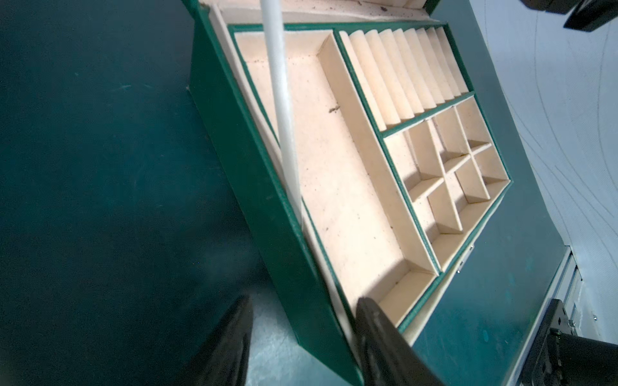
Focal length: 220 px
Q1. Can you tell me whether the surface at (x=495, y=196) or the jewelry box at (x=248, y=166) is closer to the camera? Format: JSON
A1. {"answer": "jewelry box at (x=248, y=166)"}

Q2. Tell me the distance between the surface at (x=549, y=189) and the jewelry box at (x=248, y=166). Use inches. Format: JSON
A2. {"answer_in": 27.4}

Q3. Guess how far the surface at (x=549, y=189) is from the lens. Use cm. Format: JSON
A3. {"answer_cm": 48.7}

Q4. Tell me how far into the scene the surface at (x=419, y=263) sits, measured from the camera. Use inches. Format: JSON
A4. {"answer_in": 5.0}

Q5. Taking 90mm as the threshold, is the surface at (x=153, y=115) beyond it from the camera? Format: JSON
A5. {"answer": true}

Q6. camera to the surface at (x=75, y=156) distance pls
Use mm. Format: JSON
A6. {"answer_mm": 101}

